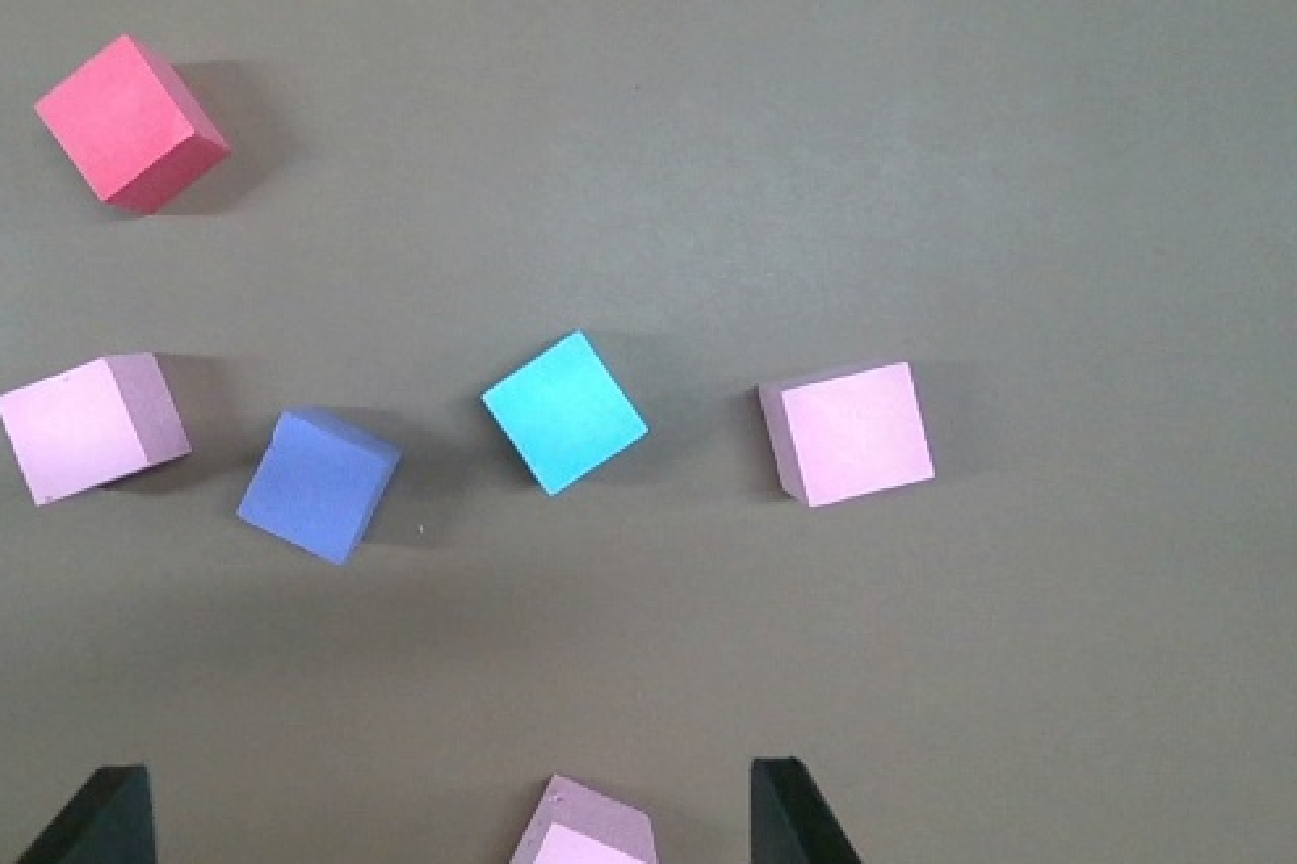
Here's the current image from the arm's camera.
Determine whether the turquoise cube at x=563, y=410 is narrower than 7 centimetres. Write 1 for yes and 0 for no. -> 1
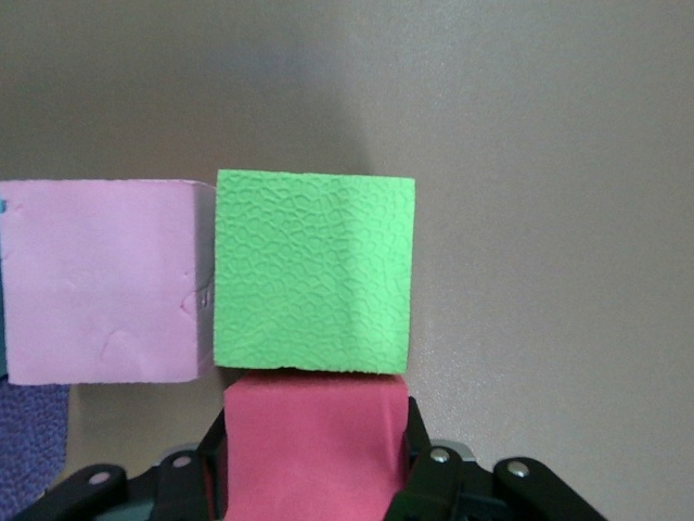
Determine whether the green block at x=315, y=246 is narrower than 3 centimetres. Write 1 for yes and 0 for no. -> 0
